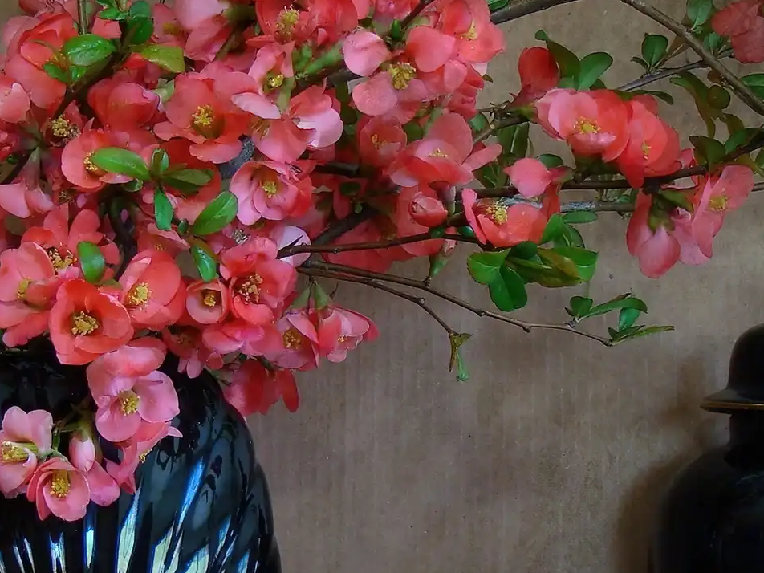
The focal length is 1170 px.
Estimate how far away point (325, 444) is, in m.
0.708
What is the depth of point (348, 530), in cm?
71.0
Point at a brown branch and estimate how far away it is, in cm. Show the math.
Location: (440, 293)
Endpoints: (298, 268), (609, 342)
Size in the image = √((609 - 298)² + (342 - 268)²) = 320 px
Actual size ≈ 14.4 cm
Distance = focal length · actual size / size in the image = 1170 · 14.4 / 320 = 52.6 cm
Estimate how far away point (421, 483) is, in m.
0.708
